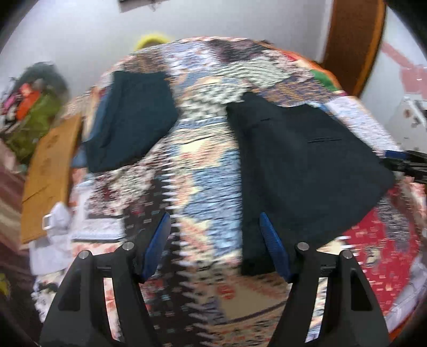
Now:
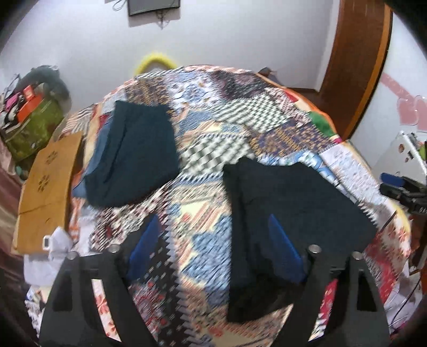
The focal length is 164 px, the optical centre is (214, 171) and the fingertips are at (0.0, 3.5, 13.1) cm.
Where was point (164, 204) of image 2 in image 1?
[164, 152]
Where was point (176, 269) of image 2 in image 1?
[174, 209]
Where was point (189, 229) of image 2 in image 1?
[190, 166]
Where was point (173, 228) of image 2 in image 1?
[173, 166]
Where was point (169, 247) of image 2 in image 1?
[167, 187]
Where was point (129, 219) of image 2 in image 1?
[128, 178]
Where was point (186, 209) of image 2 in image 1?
[187, 147]
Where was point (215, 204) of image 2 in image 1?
[219, 141]
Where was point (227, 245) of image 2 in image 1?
[235, 178]
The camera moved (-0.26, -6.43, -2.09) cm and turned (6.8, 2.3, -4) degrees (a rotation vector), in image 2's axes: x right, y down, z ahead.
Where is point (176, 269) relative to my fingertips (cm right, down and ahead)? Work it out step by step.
Same point in image 1: (174, 209)
Lens distortion: too large to triangulate
Depth ≈ 17.2 cm
Right of the camera ≈ -4.8 cm
Down from the camera ≈ 12.0 cm
From the fingertips = (right, down, depth) - fingertips = (-4.8, 12.0, 17.2) - (0.0, 3.5, 13.1) = (-4.8, 8.5, 4.1) cm
Between the fingers? no
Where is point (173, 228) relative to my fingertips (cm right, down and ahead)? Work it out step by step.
Same point in image 1: (173, 166)
Lens distortion: small
With the camera's turn undone = (173, 166) rotated by (-6.8, -2.3, 4) degrees = (166, 182)
Shift in y = 182 - 228 = -46 px
Pixels from centre = 182 - 171 = 11 px
Depth = (focal length · move down - pixels from centre · move ahead) / shift = (164 · (-6.43) - 11 · (-2.09)) / (-46) = (-1054.52 - (-22.99)) / (-46) = -1031.53 / (-46) = 22.4 cm
Right of the camera ≈ -6.0 cm
Down from the camera ≈ 8.2 cm
From the fingertips = (right, down, depth) - fingertips = (-6.0, 8.2, 22.4) - (0.0, 3.5, 13.1) = (-6.0, 4.7, 9.3) cm
Between the fingers? no
